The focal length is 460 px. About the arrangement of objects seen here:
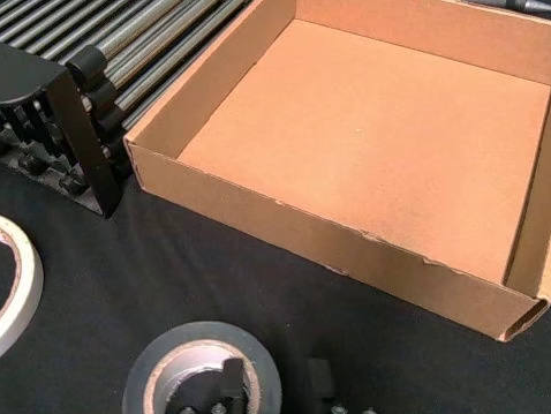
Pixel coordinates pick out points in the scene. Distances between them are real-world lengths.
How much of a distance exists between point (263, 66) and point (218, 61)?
0.180 ft

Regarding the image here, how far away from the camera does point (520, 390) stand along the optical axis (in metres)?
0.188

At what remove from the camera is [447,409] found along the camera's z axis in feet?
0.600

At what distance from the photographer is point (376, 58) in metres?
0.332

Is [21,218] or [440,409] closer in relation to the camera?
[440,409]

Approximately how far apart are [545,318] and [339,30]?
0.808ft

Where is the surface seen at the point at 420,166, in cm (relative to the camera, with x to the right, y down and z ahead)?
(8.3, -2.3, 26.7)

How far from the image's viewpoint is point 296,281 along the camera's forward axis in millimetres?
221

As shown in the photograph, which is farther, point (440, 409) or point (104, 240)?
point (104, 240)

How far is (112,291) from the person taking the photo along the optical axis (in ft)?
0.715

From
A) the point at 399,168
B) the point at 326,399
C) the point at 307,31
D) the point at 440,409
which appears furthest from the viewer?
the point at 307,31

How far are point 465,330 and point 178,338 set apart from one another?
12.8 centimetres

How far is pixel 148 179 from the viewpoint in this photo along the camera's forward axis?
24.5 centimetres

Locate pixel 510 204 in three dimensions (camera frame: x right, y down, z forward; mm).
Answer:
(127, -1, 250)

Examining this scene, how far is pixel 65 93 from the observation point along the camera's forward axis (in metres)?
0.186

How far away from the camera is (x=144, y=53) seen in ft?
0.758

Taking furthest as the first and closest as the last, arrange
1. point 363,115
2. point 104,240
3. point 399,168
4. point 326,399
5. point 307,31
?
point 307,31 → point 363,115 → point 399,168 → point 104,240 → point 326,399

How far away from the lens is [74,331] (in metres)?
0.204

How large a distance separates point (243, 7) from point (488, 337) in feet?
0.807

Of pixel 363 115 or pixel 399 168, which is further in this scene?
pixel 363 115

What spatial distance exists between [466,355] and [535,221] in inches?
2.92

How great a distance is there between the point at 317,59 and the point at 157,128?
14.3 cm

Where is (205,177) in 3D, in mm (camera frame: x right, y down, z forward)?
(-33, -14, 218)
